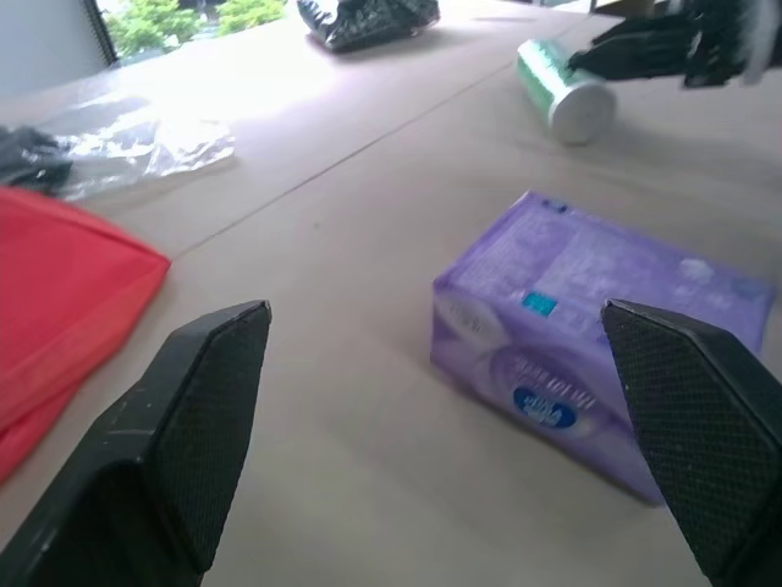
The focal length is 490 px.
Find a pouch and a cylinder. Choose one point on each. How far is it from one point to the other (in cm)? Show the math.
Pouch: at (61, 303), depth ≈ 24.4 cm
Cylinder: at (561, 92), depth ≈ 39.4 cm
Offset in the image plane ≈ 35.2 cm
Depth offset = 39.4 - 24.4 = 15.0 cm
Straight-line distance = √(offset in the image plane² + depth offset²) = √(35.2² + 15.0²) = 38.3 cm
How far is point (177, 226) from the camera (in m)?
0.339
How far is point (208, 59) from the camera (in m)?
0.641
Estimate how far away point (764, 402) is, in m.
0.061
